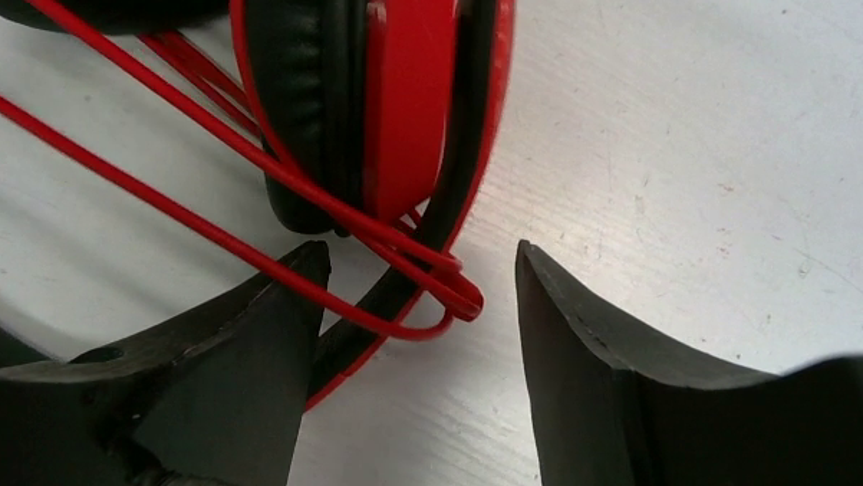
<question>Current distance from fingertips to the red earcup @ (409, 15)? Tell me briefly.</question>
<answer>The red earcup @ (409, 15) is located 68mm from the end effector's fingertips.</answer>
